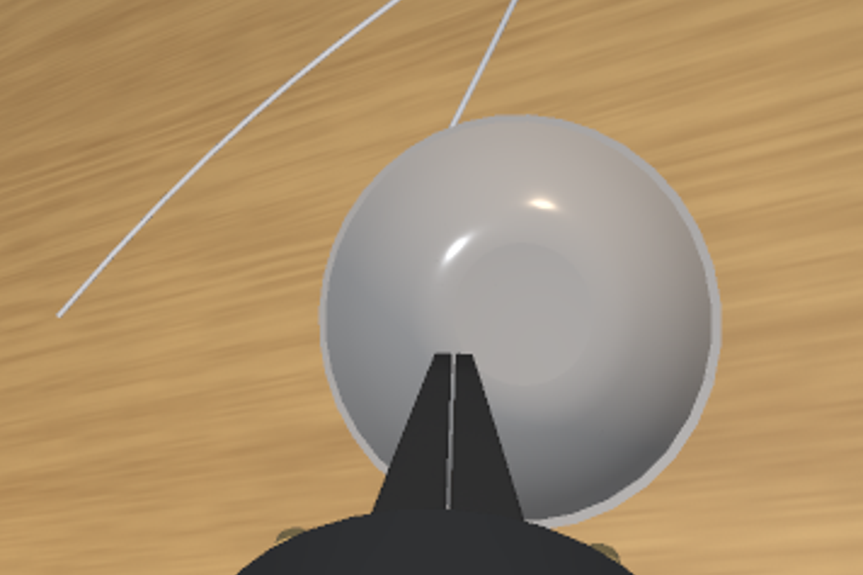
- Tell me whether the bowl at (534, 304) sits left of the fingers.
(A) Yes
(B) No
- (B) No
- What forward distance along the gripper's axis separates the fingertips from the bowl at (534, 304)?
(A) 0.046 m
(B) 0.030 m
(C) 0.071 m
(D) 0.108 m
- (D) 0.108 m
